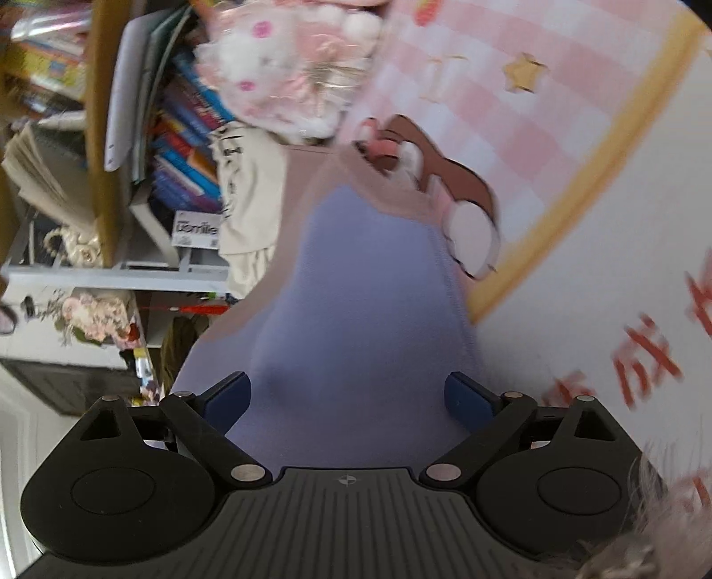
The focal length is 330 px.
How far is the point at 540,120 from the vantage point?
0.405ft

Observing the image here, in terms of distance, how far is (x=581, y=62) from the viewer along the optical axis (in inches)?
3.69

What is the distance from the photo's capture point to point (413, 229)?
0.198m

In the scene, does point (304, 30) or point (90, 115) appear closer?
point (304, 30)

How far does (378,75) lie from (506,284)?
23.8 centimetres

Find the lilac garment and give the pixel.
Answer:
(356,311)

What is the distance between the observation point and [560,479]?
0.154 feet

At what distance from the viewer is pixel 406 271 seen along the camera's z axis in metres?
0.186

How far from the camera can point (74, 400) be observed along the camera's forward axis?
5.617 ft

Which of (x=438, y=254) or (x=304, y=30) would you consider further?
(x=304, y=30)

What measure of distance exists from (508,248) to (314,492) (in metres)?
0.140

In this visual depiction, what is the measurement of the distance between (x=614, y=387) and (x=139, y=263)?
2.344 ft

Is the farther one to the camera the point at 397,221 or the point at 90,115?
the point at 90,115

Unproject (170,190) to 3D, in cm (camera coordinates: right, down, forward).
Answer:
(-31.7, -19.2, 51.9)

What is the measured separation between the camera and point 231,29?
22.1cm

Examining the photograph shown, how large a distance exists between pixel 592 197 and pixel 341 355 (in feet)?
0.436

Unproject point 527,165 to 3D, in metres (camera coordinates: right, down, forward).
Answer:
(0.088, -0.064, 0.134)

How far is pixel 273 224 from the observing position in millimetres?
466
